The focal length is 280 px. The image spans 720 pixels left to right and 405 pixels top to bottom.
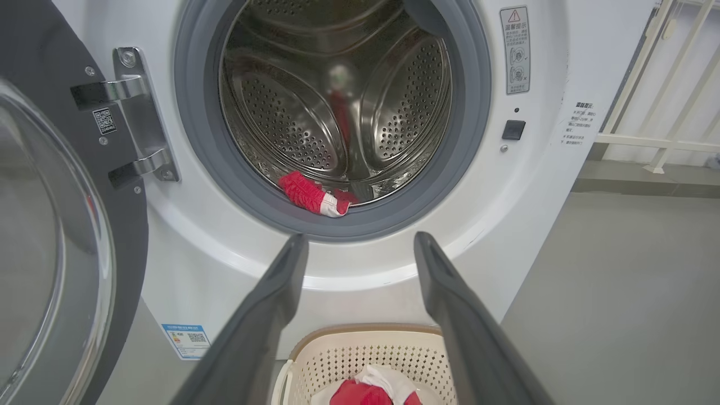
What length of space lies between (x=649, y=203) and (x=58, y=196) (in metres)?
1.92

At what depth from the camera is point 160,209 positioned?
1.110 ft

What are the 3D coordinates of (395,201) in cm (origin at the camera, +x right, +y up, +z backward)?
(4.7, 2.2, -39.6)

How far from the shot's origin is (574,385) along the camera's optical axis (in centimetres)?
54.5

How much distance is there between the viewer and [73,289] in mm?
199

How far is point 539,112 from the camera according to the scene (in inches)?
12.12

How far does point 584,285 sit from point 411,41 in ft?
2.68

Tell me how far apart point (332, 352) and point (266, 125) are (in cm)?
52.8

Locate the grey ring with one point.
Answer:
(316, 226)

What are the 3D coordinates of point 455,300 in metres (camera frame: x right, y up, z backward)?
(0.025, -0.023, -0.075)

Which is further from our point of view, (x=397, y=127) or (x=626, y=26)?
(x=397, y=127)

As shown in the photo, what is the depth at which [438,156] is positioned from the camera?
357mm

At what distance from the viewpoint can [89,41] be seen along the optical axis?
0.24 m

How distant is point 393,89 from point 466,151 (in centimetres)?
35.1

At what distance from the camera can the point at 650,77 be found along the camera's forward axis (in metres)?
1.26

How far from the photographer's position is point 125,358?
1.758 ft

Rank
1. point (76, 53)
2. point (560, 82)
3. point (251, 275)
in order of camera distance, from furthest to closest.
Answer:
point (251, 275) → point (560, 82) → point (76, 53)

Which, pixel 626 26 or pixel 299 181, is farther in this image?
pixel 299 181
